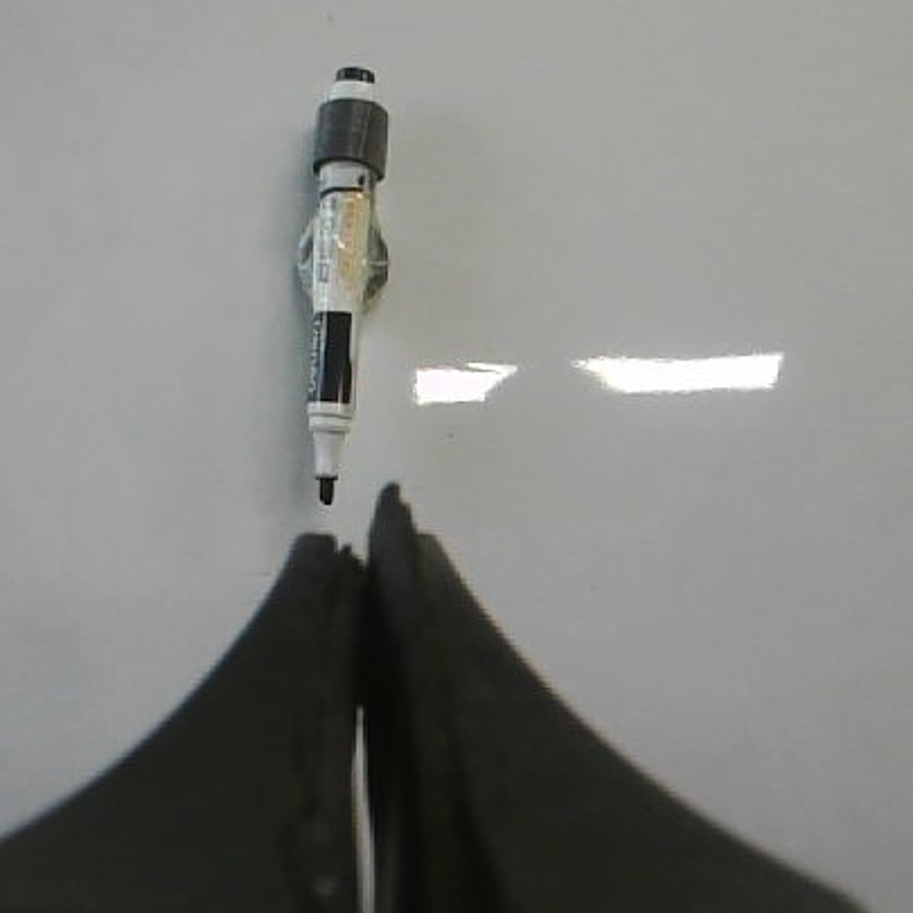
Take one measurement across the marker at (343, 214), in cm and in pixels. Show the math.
Actual size ≈ 11.9 cm
Edge pixels: (343, 68), (343, 442)
Size in pixels = 442 - 68 = 374 px
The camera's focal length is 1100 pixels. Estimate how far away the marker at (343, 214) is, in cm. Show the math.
Distance = focal length * actual size / size in pixels = 1100 * 11.9 / 374 = 35.0 cm
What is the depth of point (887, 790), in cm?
34.7
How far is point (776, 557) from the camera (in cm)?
35.5
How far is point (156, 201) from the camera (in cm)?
37.0
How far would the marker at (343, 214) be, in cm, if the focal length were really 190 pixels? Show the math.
Distance = focal length * actual size / size in pixels = 190 * 11.9 / 374 = 6.0 cm
